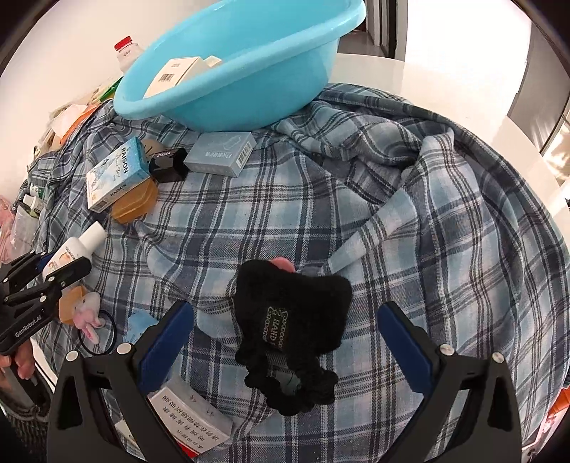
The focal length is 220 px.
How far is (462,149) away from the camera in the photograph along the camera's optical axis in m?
0.138

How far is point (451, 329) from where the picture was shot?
4.15 inches

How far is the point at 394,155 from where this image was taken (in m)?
0.156

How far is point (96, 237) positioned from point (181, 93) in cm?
16.3

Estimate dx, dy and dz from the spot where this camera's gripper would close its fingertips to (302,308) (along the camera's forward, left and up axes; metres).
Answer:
(-0.026, -0.008, 0.003)

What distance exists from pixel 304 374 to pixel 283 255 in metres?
0.087

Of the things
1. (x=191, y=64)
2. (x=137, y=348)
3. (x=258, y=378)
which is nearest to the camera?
(x=137, y=348)

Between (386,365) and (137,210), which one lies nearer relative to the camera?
(386,365)

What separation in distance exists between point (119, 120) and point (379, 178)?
408mm

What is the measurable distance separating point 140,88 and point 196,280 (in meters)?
0.250

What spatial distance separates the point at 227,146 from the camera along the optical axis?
0.195 m

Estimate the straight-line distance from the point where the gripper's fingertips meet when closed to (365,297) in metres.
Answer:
0.055

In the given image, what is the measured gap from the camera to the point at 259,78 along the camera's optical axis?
136 millimetres

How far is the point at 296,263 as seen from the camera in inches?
6.15

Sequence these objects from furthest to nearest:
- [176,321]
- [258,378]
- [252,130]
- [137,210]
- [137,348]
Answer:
[252,130], [137,210], [258,378], [176,321], [137,348]

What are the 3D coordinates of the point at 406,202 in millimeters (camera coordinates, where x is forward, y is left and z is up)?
(122, -78, 23)

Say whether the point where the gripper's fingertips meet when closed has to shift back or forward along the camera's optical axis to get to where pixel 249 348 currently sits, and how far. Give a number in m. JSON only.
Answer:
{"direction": "back", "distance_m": 0.018}

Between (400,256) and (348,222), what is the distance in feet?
0.153

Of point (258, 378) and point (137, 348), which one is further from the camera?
point (258, 378)

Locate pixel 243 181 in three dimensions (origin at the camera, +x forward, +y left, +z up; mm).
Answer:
(194, 37, 53)

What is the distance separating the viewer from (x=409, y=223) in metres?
0.124

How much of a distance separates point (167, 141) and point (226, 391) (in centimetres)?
30.5

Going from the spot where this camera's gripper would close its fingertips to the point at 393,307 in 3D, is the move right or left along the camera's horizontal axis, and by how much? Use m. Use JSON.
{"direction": "right", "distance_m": 0.050}

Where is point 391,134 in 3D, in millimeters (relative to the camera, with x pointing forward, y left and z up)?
(147, -87, 84)

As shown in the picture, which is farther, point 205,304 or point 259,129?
point 259,129

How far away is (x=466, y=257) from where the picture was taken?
115mm

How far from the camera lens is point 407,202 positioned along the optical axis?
122mm
